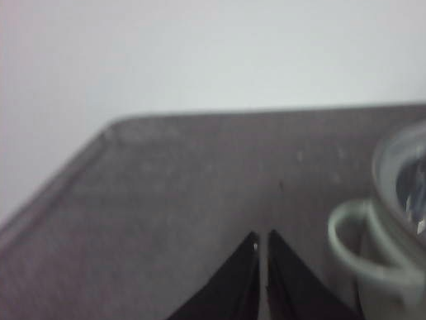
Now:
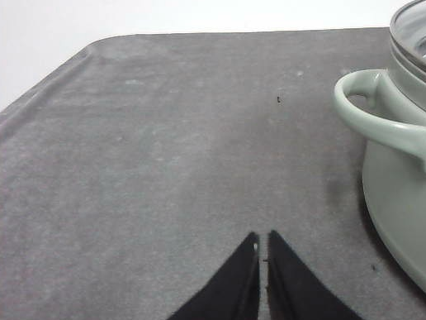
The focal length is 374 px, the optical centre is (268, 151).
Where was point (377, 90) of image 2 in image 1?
[364, 222]
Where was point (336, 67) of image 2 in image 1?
[333, 149]
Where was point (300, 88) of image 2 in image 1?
[301, 172]
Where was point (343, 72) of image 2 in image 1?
[339, 155]
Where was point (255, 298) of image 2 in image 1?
on the gripper
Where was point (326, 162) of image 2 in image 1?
[325, 254]
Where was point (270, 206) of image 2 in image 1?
hidden
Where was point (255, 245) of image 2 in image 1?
on the gripper
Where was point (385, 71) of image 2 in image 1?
[371, 202]
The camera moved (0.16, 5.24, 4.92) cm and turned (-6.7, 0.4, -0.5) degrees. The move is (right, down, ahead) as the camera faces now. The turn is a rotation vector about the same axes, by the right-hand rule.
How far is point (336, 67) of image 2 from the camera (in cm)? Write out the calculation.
Same point in image 1: (333, 149)
Lens distortion: small
Corrected for the turn = (333, 149) rotated by (6.7, -0.4, 0.5) degrees = (331, 106)
Disparity in y = 106 − 67 = 39 px
Pixels from centre = 106 − 151 = -45 px
Depth = (focal length × move down − pixels from centre × move ahead) ÷ disparity = (374 × 5.24 − (-45) × 4.92) ÷ 39 = (1959.76 − (-221.4)) ÷ 39 = 2181.16 ÷ 39 = 55.9 cm
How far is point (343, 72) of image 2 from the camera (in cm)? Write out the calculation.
Same point in image 1: (339, 155)
Lens distortion: small
Corrected for the turn = (339, 155) rotated by (6.7, -0.4, 0.5) degrees = (337, 112)
Disparity in y = 112 − 72 = 40 px
Pixels from centre = 112 − 151 = -39 px
Depth = (focal length × move down − pixels from centre × move ahead) ÷ disparity = (374 × 5.24 − (-39) × 4.92) ÷ 40 = (1959.76 − (-191.88)) ÷ 40 = 2151.64 ÷ 40 = 53.8 cm
